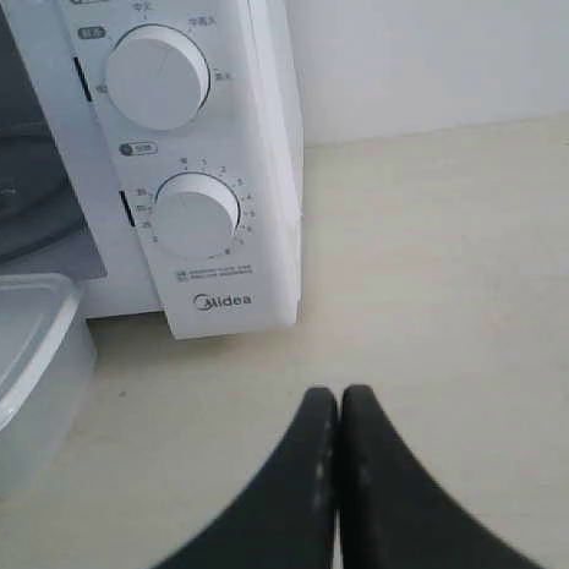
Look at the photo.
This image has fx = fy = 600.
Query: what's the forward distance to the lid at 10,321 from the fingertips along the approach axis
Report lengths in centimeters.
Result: 22.9 cm
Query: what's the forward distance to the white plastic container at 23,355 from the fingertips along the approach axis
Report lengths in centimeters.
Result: 19.9 cm
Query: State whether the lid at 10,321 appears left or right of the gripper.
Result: Left
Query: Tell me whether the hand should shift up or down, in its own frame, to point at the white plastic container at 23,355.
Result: Down
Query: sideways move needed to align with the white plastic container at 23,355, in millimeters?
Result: 173 mm left
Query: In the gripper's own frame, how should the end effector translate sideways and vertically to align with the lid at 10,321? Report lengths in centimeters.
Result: 19.4 cm left, then 8.3 cm down
